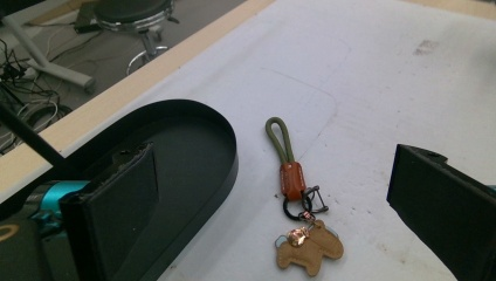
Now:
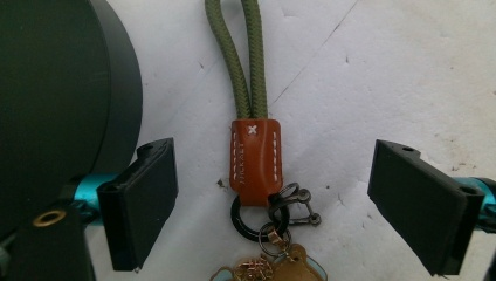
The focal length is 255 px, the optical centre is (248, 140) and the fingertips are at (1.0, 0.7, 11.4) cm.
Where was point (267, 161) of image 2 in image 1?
[297, 178]
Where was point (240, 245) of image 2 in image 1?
[288, 224]
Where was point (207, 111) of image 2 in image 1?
[267, 166]
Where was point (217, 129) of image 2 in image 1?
[272, 173]
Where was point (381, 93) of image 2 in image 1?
[344, 156]
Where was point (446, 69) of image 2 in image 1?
[369, 146]
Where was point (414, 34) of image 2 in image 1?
[351, 135]
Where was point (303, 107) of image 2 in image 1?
[310, 163]
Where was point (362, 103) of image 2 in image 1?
[336, 160]
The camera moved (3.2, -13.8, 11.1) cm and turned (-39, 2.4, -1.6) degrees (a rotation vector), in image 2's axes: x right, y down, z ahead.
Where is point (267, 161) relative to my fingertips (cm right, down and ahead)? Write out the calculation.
Match in image 1: (297, 178)
Lens distortion: small
Without the rotation = (297, 178) rotated by (39, -2.4, 1.6) degrees = (293, -8)
Shift in y = -8 - 161 = -169 px
Pixels from centre = -8 - 140 = -148 px
Depth = (focal length * move down - pixels from centre * move ahead) / shift = (255 * (-13.8) - (-148) * 11.1) / (-169) = (-3519 - (-1642.8)) / (-169) = -1876.2 / (-169) = 11.1 cm
Right of the camera = (x - centre x) * depth / focal length = (267 - 248) * 11.1 / 255 = 0.8 cm
Down from the camera = (y - centre y) * depth / focal length = (161 - 140) * 11.1 / 255 = 0.9 cm
From the fingertips = (right, down, depth) - fingertips = (0.8, 0.9, 11.1) - (1.0, 0.7, 11.4) = (-0.2, 0.2, -0.3) cm
Between the fingers? yes
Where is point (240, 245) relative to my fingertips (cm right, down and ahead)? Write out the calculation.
Match in image 1: (288, 224)
Lens distortion: small
Without the rotation = (288, 224) rotated by (39, -2.4, 1.6) degrees = (277, 44)
Shift in y = 44 - 245 = -201 px
Pixels from centre = 44 - 140 = -96 px
Depth = (focal length * move down - pixels from centre * move ahead) / shift = (255 * (-13.8) - (-96) * 11.1) / (-201) = (-3519 - (-1065.6)) / (-201) = -2453.4 / (-201) = 12.2 cm
Right of the camera = (x - centre x) * depth / focal length = (240 - 248) * 12.2 / 255 = -0.4 cm
Down from the camera = (y - centre y) * depth / focal length = (245 - 140) * 12.2 / 255 = 5.0 cm
From the fingertips = (right, down, depth) - fingertips = (-0.4, 5.0, 12.2) - (1.0, 0.7, 11.4) = (-1.4, 4.3, 0.8) cm
Between the fingers? no
